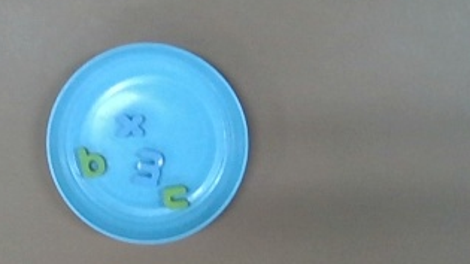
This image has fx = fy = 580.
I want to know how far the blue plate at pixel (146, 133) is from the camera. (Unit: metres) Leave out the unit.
0.592
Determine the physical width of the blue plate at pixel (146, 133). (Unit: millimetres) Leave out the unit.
199
